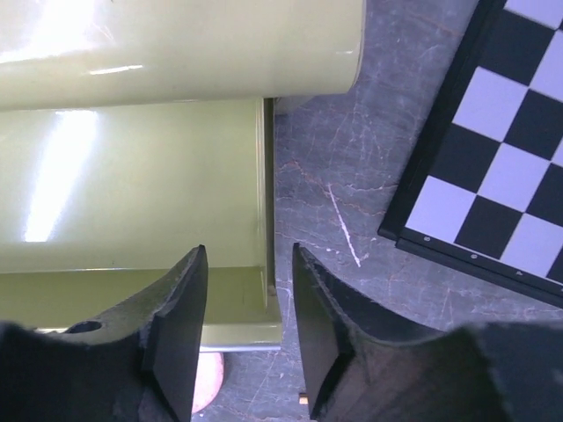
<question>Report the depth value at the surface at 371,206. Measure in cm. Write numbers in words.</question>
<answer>twenty-nine centimetres</answer>
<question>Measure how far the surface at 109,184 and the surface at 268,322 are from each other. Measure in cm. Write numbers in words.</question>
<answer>eleven centimetres</answer>
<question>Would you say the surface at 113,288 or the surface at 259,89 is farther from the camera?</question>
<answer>the surface at 113,288</answer>
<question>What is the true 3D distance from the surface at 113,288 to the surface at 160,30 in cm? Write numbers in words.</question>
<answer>fourteen centimetres</answer>
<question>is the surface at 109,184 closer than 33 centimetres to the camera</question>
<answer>yes</answer>
